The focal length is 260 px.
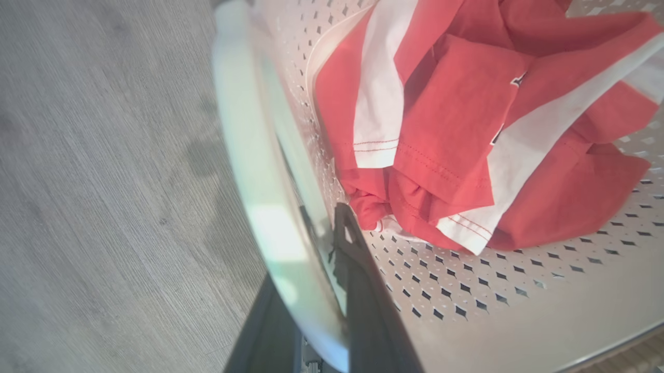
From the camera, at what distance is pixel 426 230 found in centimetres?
17.0

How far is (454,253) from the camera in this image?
177 mm

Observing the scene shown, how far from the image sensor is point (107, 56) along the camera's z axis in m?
0.299

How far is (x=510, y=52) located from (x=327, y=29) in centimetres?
10.9

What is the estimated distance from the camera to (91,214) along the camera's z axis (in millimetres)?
335

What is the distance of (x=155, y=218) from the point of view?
0.350 metres

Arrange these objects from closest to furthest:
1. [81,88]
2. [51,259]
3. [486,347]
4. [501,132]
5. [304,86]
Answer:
[486,347] < [501,132] < [304,86] < [81,88] < [51,259]

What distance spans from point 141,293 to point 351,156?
0.404 metres

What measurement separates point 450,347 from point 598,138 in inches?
5.90

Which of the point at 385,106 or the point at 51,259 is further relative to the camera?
the point at 51,259

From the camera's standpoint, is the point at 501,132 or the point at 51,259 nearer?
the point at 501,132

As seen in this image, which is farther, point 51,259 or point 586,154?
point 51,259

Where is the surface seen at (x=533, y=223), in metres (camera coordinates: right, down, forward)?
(0.136, 0.030, 0.167)

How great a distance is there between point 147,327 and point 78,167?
25.7cm

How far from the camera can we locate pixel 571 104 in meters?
0.125

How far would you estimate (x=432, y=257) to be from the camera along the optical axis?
17.8 centimetres

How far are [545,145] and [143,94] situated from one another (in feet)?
1.339

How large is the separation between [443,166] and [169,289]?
0.417 metres

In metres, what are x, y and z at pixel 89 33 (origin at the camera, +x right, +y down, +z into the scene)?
(-0.290, -0.175, 0.289)

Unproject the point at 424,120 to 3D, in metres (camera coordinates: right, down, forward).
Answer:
(0.054, -0.033, 0.147)

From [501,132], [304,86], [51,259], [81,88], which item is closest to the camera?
[501,132]

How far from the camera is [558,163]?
157 millimetres

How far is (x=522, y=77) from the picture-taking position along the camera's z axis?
0.127 meters
